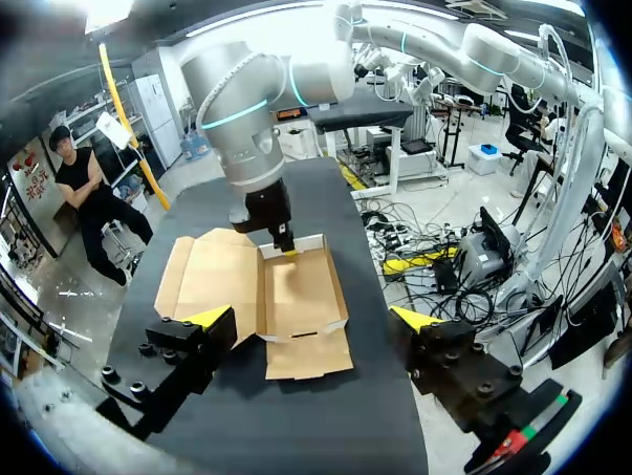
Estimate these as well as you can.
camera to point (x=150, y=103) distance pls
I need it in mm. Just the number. 2593
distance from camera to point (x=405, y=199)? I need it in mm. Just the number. 1769
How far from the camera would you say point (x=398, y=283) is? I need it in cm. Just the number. 117.4
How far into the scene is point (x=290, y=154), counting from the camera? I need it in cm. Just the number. 238.5
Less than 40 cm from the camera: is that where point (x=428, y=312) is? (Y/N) N.
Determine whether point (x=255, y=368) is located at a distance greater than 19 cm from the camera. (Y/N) Y.
